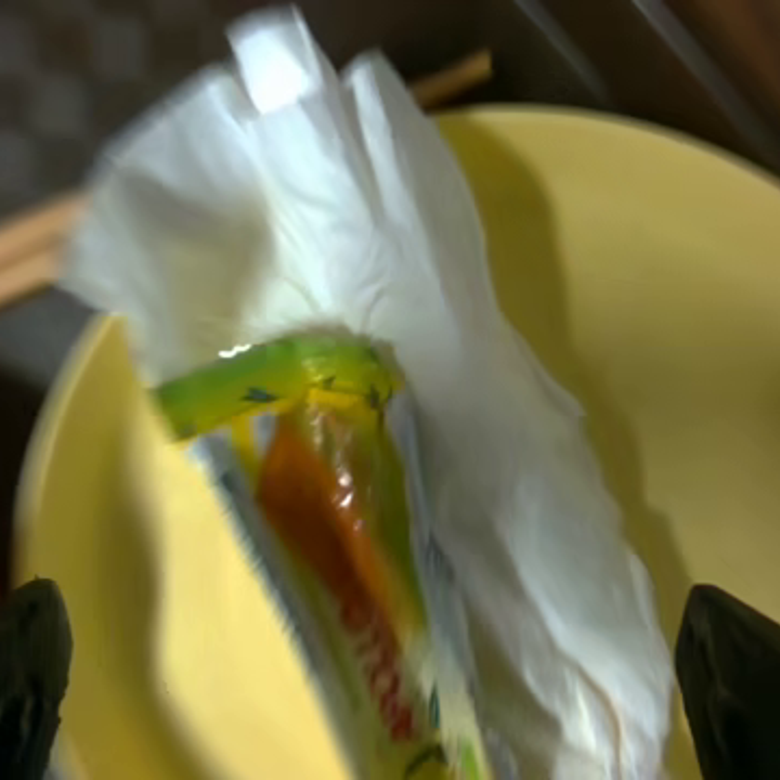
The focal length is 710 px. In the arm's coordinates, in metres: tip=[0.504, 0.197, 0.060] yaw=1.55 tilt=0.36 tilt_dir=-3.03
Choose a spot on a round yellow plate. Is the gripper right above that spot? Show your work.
Round yellow plate: pixel (724, 326)
Going straight down, the gripper lands at: (373, 568)
Gap right in the image ≈ 0.070 m
Gap up in the image ≈ 0.044 m
Image right, in the arm's axes = (cos(yaw), sin(yaw)) = (cos(1.55), sin(1.55)) = (0.021, 1.000)
Image up, in the arm's axes = (-sin(yaw), cos(yaw)) = (-1.000, 0.021)
Move = gap right × image right + gap up × image up = 0.070 × (0.021, 1.000) + 0.044 × (-1.000, 0.021) = (-0.043, 0.071) m
Goal = tip + move = (0.504, 0.197) + (-0.043, 0.071) = (0.461, 0.268) m
Length of the move = √((-0.043)² + 0.071²) = 0.083 m
Lined up (within 0.02 m)? 0.083 ≥ 0.02, so no
